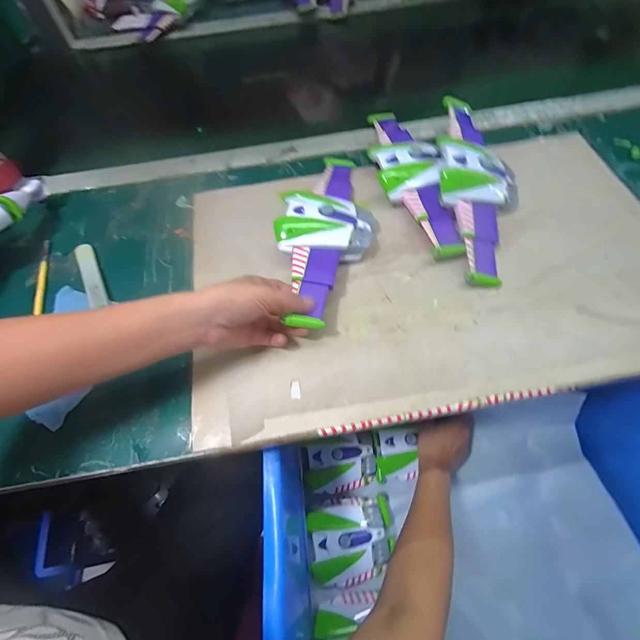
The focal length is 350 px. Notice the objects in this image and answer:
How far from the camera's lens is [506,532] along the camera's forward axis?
1.662 feet

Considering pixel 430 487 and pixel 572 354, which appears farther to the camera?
pixel 430 487

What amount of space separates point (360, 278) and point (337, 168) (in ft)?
0.622

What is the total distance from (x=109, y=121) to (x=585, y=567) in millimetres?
1122

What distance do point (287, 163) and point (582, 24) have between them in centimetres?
83.7

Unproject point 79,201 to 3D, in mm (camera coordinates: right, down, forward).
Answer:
(-339, -167, 493)

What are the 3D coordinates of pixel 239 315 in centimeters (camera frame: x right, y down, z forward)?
(-6.7, -0.4, 29.0)

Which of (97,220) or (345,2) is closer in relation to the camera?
(97,220)

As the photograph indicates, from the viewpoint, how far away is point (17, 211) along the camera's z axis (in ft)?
1.360

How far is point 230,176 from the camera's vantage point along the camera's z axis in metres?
0.506

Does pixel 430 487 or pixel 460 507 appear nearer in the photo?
pixel 430 487

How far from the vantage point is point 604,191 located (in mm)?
442

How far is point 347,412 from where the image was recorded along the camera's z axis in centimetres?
33.1

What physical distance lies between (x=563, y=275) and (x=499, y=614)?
0.442 metres

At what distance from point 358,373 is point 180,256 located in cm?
26.9

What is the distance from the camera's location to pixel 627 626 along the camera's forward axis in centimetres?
41.9

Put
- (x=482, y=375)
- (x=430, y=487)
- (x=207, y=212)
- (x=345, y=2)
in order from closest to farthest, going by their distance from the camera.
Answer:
(x=482, y=375), (x=430, y=487), (x=207, y=212), (x=345, y=2)

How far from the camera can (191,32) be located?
74.3 centimetres

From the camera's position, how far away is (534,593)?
464mm

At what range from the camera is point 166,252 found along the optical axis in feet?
1.447

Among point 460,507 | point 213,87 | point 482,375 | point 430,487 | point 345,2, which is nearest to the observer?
point 482,375

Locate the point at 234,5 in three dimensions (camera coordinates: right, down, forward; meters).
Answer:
(-0.185, -0.685, 0.762)

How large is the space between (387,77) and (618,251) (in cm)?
102.3
